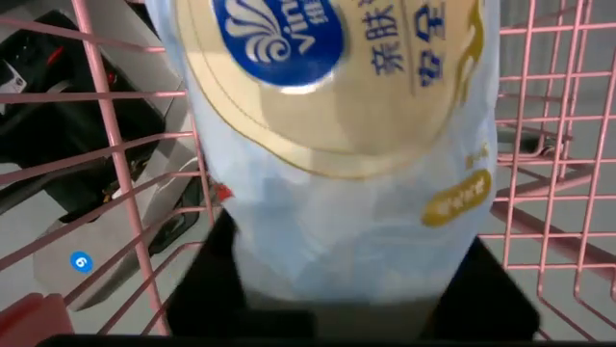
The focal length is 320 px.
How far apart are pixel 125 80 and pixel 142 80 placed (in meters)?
0.03

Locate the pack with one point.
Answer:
(336, 145)

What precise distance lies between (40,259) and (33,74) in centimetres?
38.5

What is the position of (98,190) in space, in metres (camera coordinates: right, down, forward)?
(-0.504, 0.039, 0.761)

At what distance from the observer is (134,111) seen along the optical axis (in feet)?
1.91

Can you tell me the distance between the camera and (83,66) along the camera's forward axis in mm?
564

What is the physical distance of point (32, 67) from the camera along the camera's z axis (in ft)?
1.95

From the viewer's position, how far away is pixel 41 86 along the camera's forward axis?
0.60 meters

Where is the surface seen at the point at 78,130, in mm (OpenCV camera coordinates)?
(-460, -88, 631)

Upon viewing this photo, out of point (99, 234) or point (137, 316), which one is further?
point (137, 316)

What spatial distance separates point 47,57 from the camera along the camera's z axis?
583mm

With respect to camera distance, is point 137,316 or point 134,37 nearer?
point 134,37

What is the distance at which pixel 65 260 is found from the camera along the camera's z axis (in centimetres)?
68.1

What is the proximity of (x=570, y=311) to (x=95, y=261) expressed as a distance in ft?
3.94

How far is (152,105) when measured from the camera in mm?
573

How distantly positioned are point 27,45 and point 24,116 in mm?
135

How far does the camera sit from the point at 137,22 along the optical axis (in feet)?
1.78
